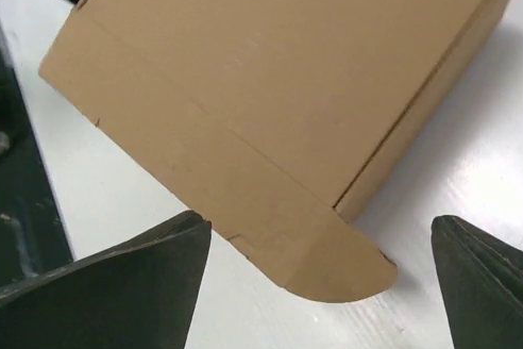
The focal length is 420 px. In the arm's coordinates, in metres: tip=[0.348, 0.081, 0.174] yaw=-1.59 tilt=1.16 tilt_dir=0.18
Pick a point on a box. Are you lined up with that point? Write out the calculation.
Box: at (268, 64)
Where the gripper would land, going straight down: (420, 250)
Gap right in the image ≈ -0.070 m
Gap up in the image ≈ 0.114 m
Image right, in the arm's axes = (cos(yaw), sin(yaw)) = (cos(-1.59), sin(-1.59)) = (-0.019, -1.000)
Image up, in the arm's axes = (-sin(yaw), cos(yaw)) = (1.000, -0.019)
Move = gap right × image right + gap up × image up = -0.070 × (-0.019, -1.000) + 0.114 × (1.000, -0.019) = (0.115, 0.068) m
New position = tip + move = (0.348, 0.081) + (0.115, 0.068) = (0.463, 0.149) m
Length of the move = √(0.115² + 0.068²) = 0.134 m
Lined up (within 0.02 m)? 0.134 ≥ 0.02, so no
